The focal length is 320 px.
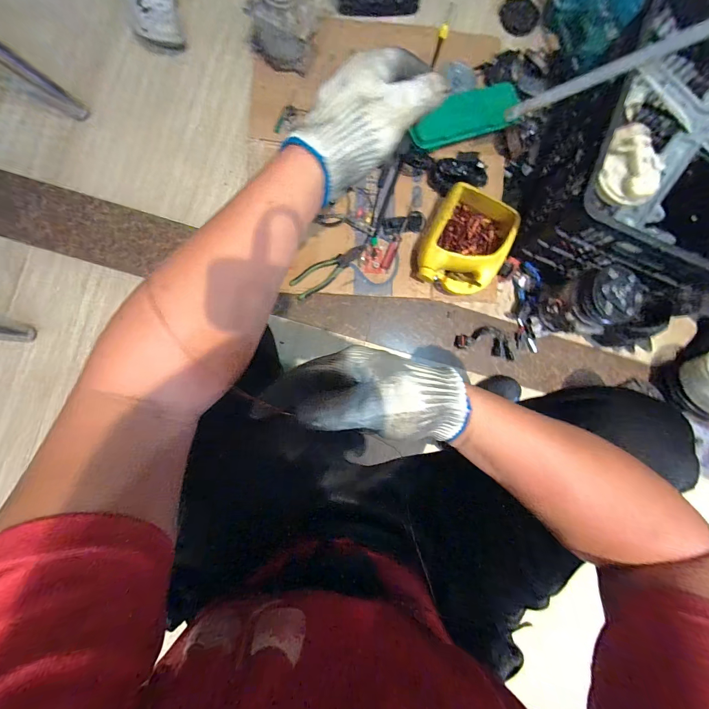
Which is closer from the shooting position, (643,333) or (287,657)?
(287,657)

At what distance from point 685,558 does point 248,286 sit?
373 millimetres

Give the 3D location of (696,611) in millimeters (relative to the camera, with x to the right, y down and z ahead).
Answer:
(222, 167, 209)

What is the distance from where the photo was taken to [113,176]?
76.7 cm

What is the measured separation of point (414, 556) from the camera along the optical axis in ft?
1.24

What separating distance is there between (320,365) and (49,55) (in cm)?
118.3

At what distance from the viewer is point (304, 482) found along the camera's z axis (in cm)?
41.4

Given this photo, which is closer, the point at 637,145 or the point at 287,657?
the point at 287,657

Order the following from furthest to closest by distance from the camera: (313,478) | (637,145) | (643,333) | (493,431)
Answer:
(643,333) > (637,145) > (313,478) > (493,431)

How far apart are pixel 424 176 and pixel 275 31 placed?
444 millimetres

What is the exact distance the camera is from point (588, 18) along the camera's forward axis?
0.77 m

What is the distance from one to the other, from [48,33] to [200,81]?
0.40 m

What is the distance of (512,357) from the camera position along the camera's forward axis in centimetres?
80.1

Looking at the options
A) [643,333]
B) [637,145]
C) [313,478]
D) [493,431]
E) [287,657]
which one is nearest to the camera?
[287,657]

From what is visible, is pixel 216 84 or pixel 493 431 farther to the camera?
pixel 216 84

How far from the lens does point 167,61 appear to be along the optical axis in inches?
31.03

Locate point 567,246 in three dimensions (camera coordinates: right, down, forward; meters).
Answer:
(0.451, -0.229, 0.683)

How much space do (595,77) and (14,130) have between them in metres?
1.25

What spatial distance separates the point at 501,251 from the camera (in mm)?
717

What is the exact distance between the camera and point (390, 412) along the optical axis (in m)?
0.22

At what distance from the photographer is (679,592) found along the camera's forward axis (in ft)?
0.72

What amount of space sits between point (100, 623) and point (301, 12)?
1.03 m

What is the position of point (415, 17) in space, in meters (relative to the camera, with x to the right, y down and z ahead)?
(0.158, -0.875, 0.836)
